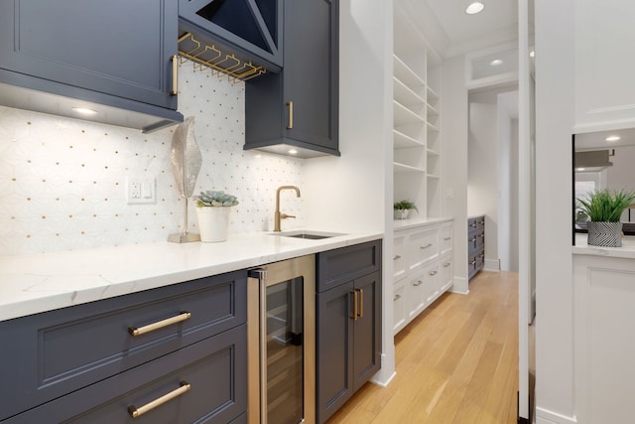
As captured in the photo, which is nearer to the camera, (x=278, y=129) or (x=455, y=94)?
(x=278, y=129)

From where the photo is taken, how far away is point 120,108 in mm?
1060

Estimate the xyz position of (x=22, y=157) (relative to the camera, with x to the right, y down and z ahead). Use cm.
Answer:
(-106, -20, 109)

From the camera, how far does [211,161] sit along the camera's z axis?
168 centimetres

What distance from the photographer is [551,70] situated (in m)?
1.43

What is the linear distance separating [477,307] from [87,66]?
3627mm

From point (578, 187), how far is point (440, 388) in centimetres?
134

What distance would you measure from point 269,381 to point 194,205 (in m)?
0.93

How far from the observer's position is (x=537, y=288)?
4.80 ft

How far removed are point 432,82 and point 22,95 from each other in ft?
13.1

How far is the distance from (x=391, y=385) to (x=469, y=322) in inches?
53.8

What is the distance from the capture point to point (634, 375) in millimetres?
1279

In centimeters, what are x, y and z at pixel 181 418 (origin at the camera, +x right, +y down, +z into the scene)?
(-40, 60, 89)

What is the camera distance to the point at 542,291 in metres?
1.45

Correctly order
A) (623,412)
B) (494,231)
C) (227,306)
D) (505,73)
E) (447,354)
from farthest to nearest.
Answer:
(494,231), (505,73), (447,354), (623,412), (227,306)

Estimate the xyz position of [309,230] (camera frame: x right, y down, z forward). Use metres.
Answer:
(-0.06, 0.13, 2.11)

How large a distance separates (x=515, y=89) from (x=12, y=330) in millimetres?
4600

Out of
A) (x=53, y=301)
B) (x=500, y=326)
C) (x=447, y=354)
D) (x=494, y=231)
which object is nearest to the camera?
(x=53, y=301)

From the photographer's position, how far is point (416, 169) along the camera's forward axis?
3117mm

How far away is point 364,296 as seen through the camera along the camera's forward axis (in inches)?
68.2

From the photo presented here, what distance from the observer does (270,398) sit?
3.87 feet

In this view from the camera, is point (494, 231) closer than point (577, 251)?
No
